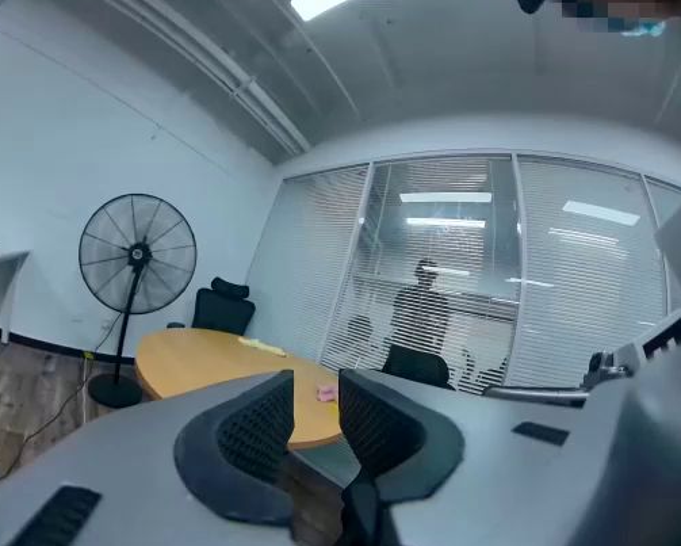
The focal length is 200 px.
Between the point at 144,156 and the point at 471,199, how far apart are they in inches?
101.98

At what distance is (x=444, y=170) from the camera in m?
1.351

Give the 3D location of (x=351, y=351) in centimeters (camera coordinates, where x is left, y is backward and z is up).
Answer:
(-7.6, -130.0, -51.6)

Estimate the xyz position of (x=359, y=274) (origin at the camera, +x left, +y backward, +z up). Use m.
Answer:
(-0.135, -1.451, -0.010)

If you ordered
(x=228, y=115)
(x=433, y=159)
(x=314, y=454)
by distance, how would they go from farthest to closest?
1. (x=228, y=115)
2. (x=433, y=159)
3. (x=314, y=454)

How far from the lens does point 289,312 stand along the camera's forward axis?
5.247 feet

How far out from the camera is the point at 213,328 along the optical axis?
4.820 feet

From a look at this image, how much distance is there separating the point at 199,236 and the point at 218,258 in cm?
28.7

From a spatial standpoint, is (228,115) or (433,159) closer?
(433,159)

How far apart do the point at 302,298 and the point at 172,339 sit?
97.4 cm

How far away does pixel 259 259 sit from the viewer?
1.984 metres

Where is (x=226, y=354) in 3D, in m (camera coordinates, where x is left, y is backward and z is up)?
(0.535, -0.849, -0.394)

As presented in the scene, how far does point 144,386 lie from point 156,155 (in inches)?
75.98

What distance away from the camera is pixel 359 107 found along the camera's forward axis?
1983mm

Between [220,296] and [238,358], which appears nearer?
[238,358]

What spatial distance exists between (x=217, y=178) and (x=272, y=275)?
118.4cm

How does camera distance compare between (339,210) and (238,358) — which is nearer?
(238,358)

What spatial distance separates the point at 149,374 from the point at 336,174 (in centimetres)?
197.1

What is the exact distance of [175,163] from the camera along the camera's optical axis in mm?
1380

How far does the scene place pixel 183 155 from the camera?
1.430 meters

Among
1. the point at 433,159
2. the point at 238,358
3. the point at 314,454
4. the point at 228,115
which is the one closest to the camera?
the point at 238,358

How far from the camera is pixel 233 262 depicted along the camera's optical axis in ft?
6.423

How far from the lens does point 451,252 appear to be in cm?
119.8
